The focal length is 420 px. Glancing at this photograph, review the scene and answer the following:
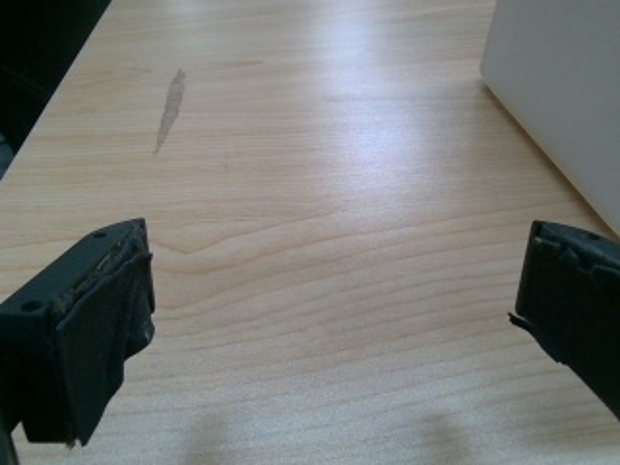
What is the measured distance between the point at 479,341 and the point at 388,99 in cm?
15.7

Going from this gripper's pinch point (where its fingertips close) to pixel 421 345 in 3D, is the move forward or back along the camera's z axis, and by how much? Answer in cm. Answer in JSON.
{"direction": "forward", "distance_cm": 2.0}

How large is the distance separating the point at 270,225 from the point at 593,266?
4.54 inches

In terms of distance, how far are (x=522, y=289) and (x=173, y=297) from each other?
108 millimetres

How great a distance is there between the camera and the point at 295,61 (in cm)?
28.2

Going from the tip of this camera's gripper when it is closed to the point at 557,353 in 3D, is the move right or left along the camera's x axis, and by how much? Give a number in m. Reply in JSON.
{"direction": "right", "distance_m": 0.046}

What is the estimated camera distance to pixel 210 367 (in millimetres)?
127

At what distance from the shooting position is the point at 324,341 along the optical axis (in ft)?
0.44

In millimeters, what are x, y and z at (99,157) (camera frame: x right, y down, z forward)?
(-104, -37, 204)

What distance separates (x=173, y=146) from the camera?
0.21m

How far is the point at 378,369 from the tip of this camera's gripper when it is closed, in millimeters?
40

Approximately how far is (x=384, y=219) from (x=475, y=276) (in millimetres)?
41

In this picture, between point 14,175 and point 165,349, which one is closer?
point 165,349

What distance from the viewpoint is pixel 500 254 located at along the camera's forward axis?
0.532ft

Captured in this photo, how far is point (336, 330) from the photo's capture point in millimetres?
137

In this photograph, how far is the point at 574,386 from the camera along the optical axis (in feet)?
0.41

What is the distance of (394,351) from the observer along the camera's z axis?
13.3cm

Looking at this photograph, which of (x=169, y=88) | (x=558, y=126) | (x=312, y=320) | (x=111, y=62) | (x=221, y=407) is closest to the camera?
(x=221, y=407)

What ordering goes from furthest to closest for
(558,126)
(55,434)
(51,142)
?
(51,142) → (558,126) → (55,434)

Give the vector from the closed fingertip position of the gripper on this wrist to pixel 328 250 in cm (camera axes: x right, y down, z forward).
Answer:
(0.2, 0.0, 4.8)

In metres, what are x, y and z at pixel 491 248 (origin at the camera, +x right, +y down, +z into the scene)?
(0.070, 0.006, 0.164)

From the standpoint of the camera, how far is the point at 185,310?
0.464 ft

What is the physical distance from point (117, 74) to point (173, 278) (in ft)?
0.60

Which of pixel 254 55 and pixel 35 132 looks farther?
pixel 254 55

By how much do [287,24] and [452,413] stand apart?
0.31m

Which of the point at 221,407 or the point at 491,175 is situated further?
the point at 491,175

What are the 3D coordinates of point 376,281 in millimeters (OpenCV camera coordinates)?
(24, 18, 152)
